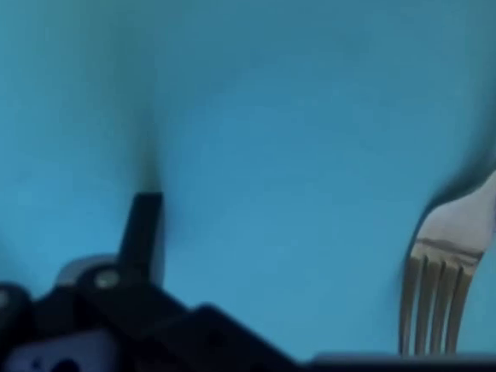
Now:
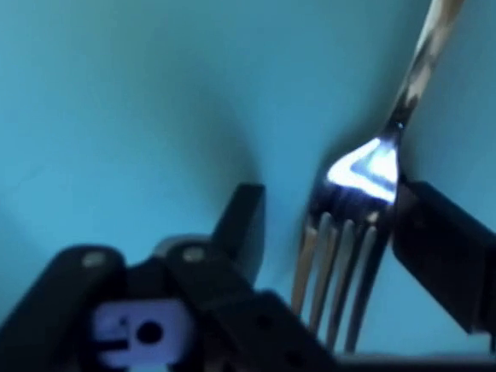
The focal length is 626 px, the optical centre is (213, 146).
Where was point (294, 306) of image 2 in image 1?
on the gripper
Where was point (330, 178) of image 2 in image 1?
moved
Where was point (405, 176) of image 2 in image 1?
moved
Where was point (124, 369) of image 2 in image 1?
on the gripper
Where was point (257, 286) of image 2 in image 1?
on the gripper
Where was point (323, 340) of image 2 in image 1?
on the gripper
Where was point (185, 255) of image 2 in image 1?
on the gripper
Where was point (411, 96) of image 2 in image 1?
moved
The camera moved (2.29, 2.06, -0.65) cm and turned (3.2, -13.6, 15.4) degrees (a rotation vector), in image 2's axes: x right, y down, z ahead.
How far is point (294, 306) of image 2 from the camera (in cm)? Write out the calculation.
In image 1: it moves with the camera, so can't triangulate
Depth ≈ 9.9 cm
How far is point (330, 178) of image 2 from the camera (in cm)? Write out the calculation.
In image 1: it moved, so can't triangulate
Depth ≈ 16.5 cm
